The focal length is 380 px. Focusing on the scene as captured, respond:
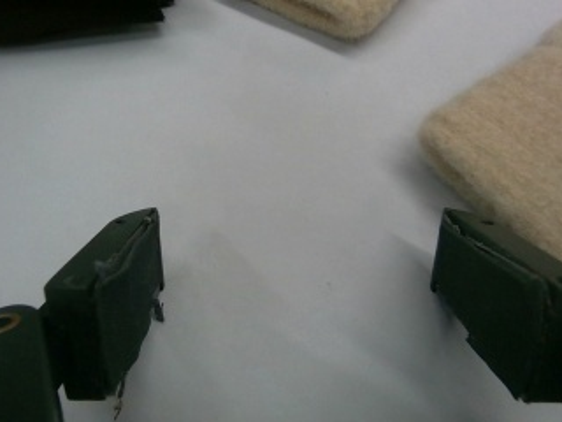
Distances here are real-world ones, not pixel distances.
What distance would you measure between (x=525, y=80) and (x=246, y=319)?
0.103 metres

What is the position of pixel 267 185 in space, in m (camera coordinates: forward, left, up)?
(0.119, 0.004, 0.008)

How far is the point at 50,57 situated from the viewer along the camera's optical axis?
0.146 metres

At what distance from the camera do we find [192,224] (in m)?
0.112

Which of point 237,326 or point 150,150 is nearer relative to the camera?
point 237,326

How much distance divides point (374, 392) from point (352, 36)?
0.123 meters

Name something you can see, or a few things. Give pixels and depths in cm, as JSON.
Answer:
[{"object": "cream cuff", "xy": [543, 166], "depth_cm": 9.9}]

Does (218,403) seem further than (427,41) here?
No

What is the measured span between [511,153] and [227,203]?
0.079 metres

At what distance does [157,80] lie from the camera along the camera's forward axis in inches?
5.52

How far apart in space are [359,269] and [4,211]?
10.7cm

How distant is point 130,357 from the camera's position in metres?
0.071

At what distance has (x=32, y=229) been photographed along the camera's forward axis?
0.110 metres

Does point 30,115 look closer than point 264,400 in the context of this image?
No

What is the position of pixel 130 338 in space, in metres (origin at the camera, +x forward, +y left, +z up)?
(0.071, 0.028, -0.024)

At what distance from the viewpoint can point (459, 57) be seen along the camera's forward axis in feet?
0.491

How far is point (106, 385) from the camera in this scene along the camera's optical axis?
0.063 m

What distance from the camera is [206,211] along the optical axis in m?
0.114
